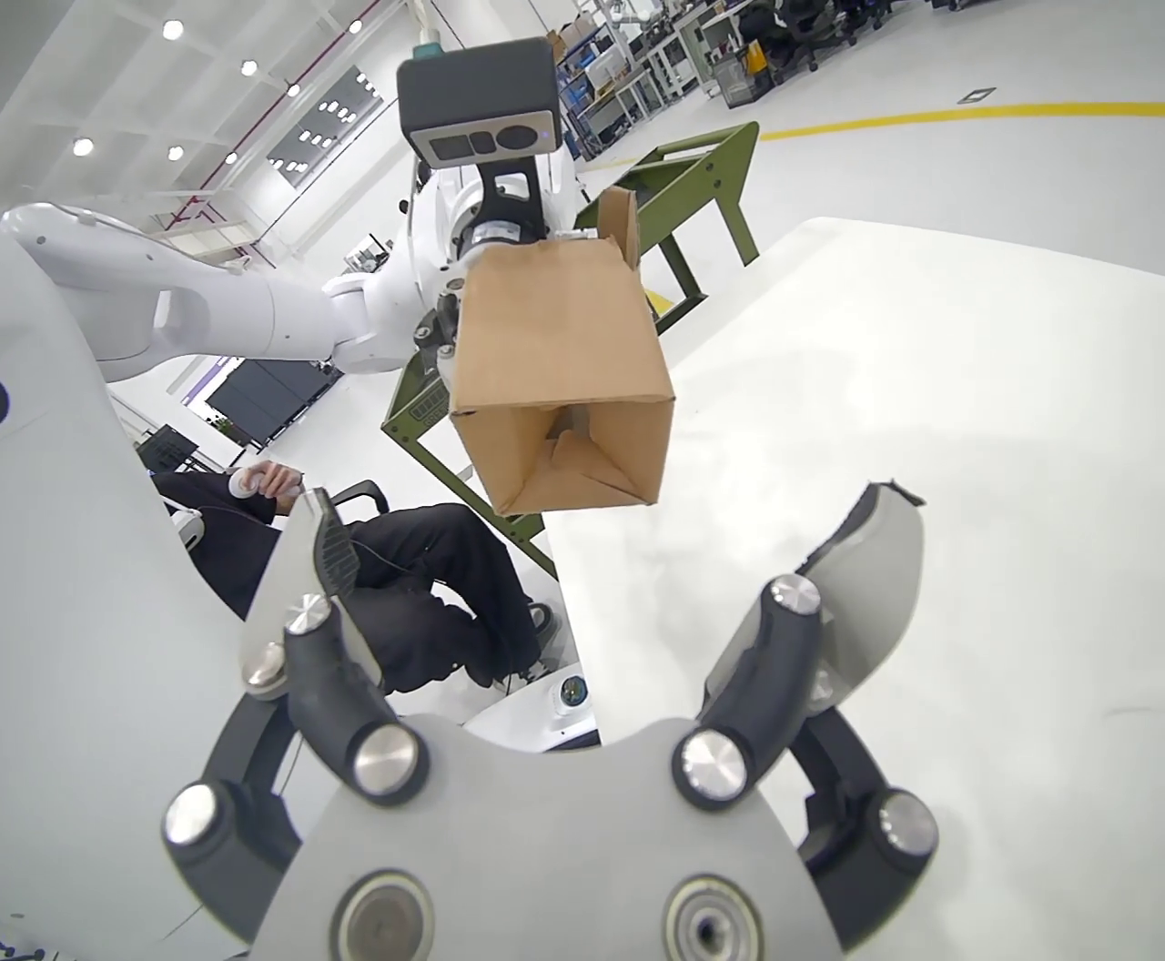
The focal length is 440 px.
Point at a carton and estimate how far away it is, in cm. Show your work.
Pixel: (560, 435)
Edge pixels: (530, 244), (583, 508)
Size in pixels = sqrt((583 - 530)^2 + (508 - 244)^2) = 269 px
Actual size ≈ 13.4 cm
Depth = focal length * actual size / size in pixels = 440 * 13.4 / 269 = 21.9 cm
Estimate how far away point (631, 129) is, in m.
5.300
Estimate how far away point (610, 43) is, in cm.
484.9
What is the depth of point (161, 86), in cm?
398.9
